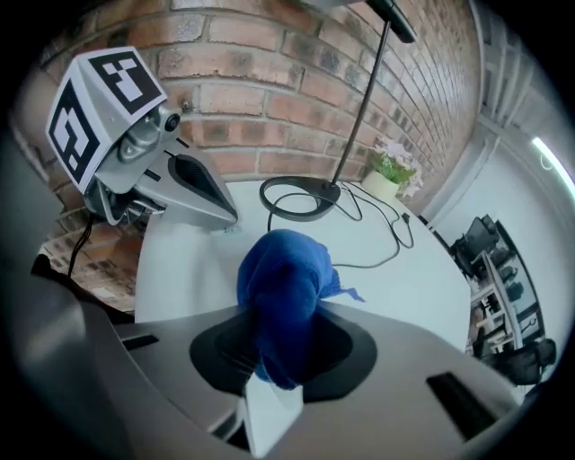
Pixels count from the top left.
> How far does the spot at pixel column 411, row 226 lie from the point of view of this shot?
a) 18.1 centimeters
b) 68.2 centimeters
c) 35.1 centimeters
c
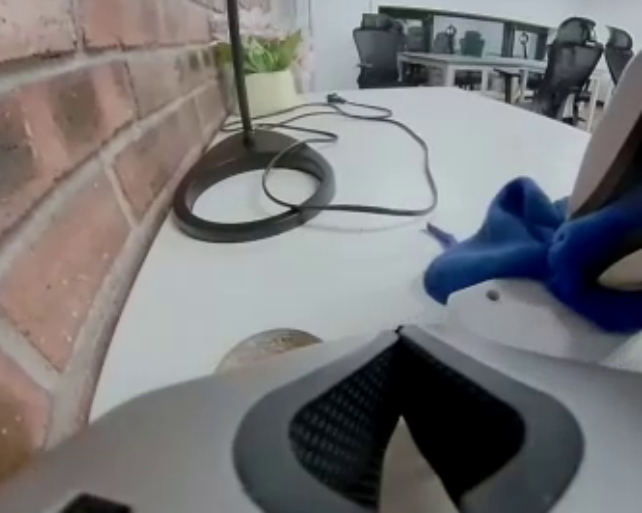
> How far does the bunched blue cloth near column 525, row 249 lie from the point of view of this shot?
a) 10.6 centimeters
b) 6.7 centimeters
a
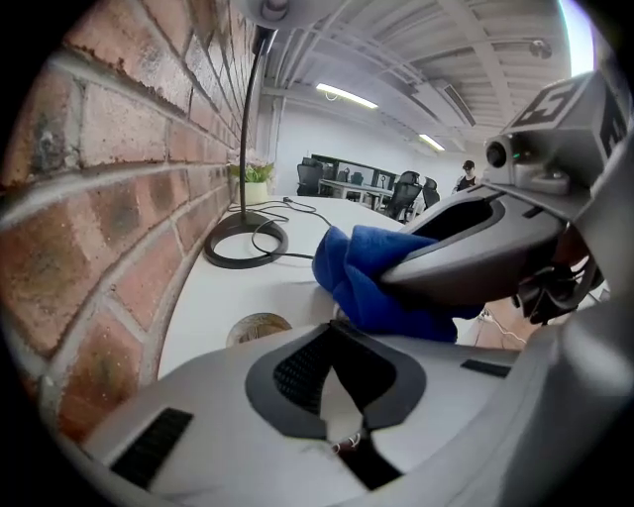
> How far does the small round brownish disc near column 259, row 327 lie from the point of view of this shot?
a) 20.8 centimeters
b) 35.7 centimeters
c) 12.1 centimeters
c
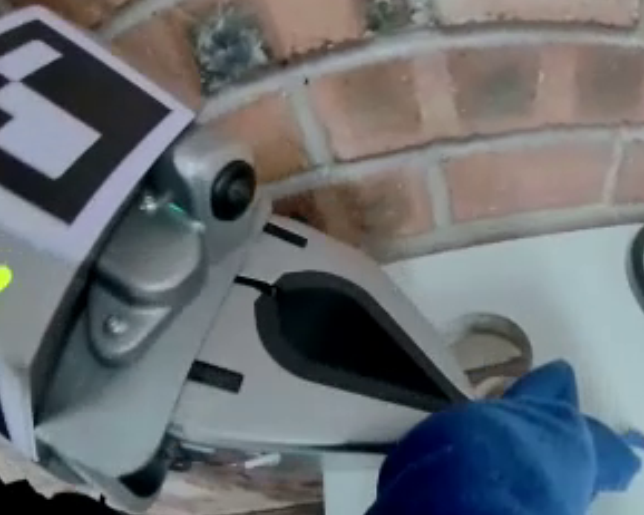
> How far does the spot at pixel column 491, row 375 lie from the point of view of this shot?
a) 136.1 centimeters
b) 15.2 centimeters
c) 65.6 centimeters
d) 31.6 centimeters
b
